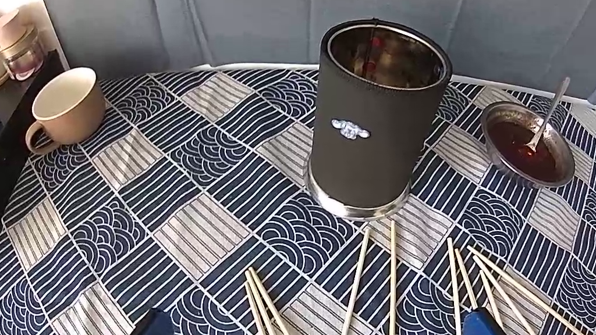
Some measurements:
how wide is the tall black cylindrical holder, more than 71 mm?
Yes.
Depth of the spoon from the viewer?
Around 422 mm.
How far off is the tall black cylindrical holder from whoever took this picture?
I'd estimate 286 mm.
